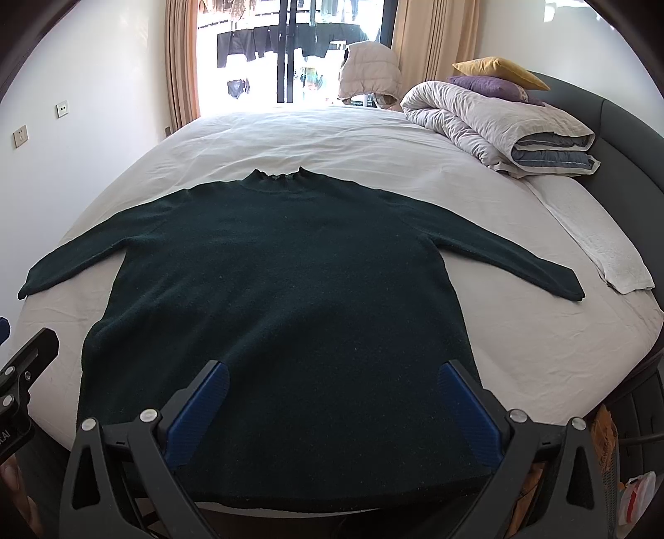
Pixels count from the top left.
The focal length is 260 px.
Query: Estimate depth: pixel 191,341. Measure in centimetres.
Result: 20.4 centimetres
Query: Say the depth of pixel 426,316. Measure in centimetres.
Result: 27.2 centimetres
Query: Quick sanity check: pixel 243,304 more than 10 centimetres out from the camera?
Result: yes
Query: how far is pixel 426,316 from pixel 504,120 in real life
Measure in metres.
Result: 0.923 metres
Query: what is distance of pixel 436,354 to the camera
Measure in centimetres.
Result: 24.3 centimetres
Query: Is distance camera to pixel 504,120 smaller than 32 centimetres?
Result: no
